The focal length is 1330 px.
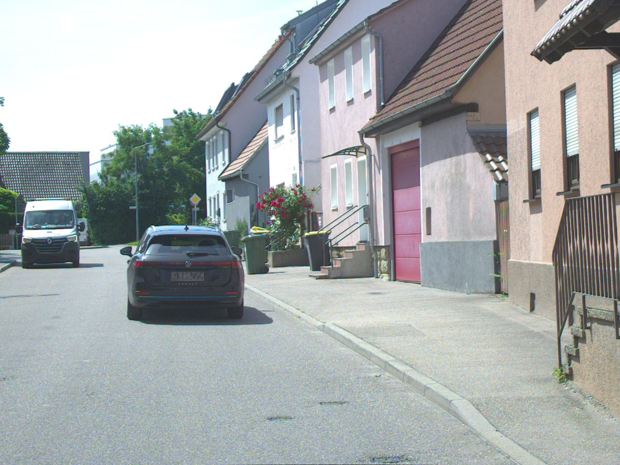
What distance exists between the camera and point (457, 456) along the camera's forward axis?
27.4 ft

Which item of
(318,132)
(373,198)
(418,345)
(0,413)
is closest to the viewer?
(0,413)

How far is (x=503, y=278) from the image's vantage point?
22.6 metres

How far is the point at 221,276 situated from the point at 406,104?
1105 centimetres

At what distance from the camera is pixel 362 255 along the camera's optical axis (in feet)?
104

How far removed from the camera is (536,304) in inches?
738

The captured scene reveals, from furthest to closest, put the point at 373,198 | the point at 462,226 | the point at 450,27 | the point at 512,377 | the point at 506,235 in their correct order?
1. the point at 373,198
2. the point at 450,27
3. the point at 462,226
4. the point at 506,235
5. the point at 512,377

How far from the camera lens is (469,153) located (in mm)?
24582

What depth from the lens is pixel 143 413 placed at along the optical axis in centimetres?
1019

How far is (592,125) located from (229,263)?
655 centimetres

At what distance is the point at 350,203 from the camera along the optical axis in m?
35.8

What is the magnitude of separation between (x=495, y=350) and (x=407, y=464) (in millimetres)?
5744

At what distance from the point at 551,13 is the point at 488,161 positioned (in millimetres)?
6378

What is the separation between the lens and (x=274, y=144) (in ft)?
173

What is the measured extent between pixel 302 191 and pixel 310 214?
0.78 m

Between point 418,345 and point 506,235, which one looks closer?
point 418,345

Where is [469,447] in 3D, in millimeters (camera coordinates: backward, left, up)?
(-8543, -1030, -1373)

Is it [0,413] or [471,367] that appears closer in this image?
[0,413]

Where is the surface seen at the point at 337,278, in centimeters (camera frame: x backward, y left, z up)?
(-3138, -64, -109)

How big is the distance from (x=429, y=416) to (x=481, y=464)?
1983 mm

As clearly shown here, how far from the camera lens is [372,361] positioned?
46.2 feet

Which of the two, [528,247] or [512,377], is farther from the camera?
[528,247]

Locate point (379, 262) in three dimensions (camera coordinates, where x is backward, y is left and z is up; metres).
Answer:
(-31.53, -1.66, -0.70)
